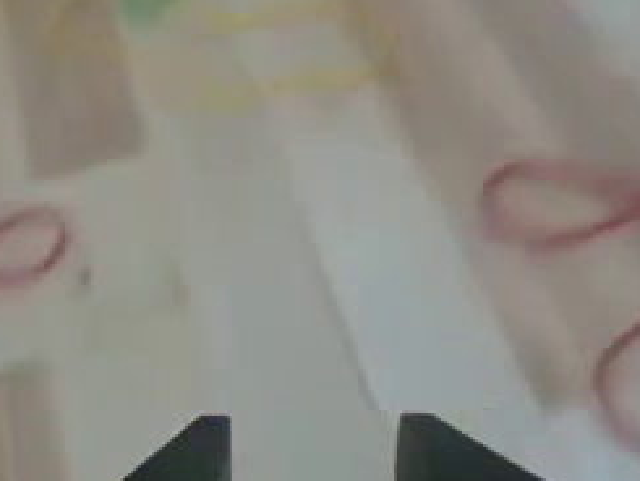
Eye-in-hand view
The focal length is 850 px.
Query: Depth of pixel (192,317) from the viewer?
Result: 0.273 meters
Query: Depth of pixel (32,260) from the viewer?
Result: 0.293 meters
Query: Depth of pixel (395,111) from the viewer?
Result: 0.314 meters
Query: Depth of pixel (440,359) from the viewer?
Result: 0.256 meters
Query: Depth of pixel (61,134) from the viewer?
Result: 0.325 meters
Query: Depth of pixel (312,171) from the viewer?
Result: 0.302 meters
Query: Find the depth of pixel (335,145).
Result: 0.308 meters
